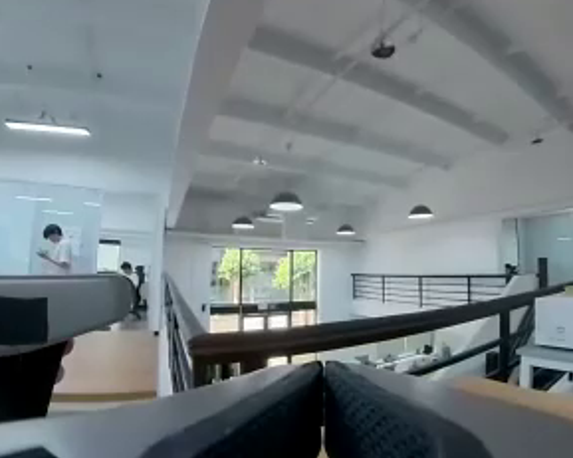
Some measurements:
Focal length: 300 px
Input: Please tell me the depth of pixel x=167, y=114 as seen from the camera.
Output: The camera is 451 cm from pixel x=167, y=114.
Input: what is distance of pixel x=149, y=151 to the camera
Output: Roughly 474 cm.
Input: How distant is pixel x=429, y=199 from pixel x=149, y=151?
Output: That's roughly 562 cm.
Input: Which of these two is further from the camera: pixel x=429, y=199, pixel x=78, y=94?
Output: Pixel x=429, y=199 is more distant.
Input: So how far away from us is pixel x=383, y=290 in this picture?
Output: 690 cm, roughly.
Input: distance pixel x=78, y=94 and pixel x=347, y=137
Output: About 433 cm apart.
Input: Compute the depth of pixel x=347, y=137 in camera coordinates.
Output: Its depth is about 490 cm.
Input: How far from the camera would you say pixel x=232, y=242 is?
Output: Depth: 687 cm.
